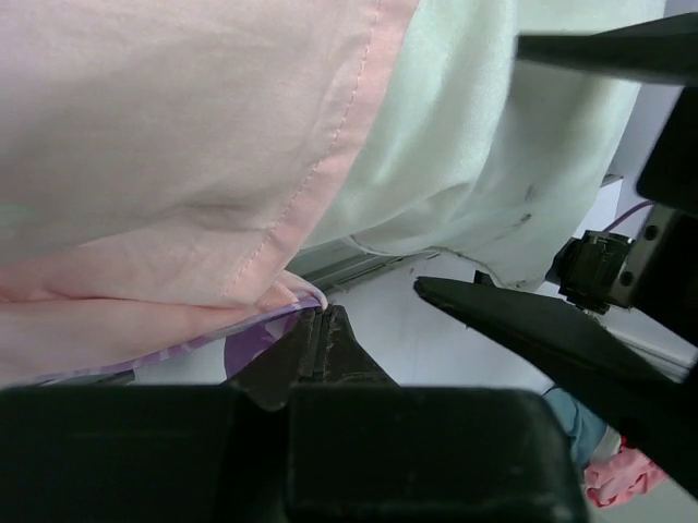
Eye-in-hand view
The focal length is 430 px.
### Is pixel 694,160 less than 300 millimetres from the camera?
Yep

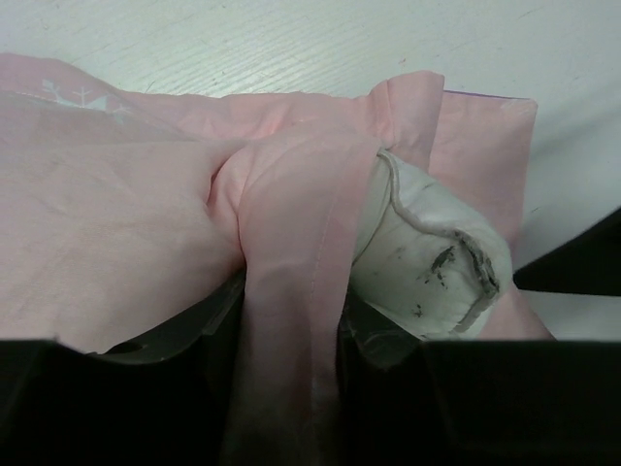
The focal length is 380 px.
### Is pixel 326,305 less than 43 millimetres from the camera?
Nope

